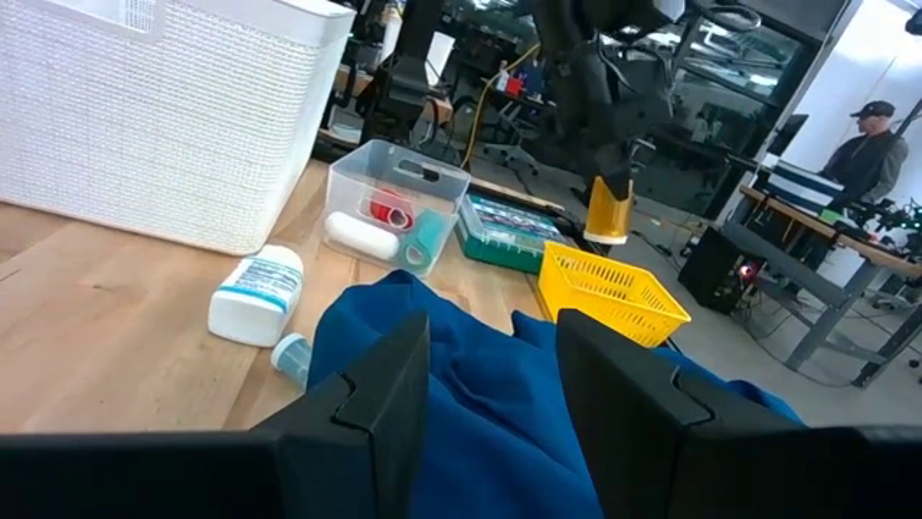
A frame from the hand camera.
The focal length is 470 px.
Query: Tell me the sideways offset of the white bottle at pixel (254, 300) relative to the end effector.
A) right 14.6 cm B) left 14.6 cm
Result: B
Query: how far do I still have to push forward to be even with the white bottle at pixel (254, 300)
A) 7.3 cm B) 4.6 cm C) 18.7 cm D) 11.7 cm
Result: C
Query: Would the gripper have to move left or right to meet the teal roll at pixel (421, 244)?
A) right B) left
Result: B
Query: Looking down the gripper's axis, how far ahead of the tips is the teal roll at pixel (421, 244)?
A) 53.4 cm B) 36.3 cm
Result: B
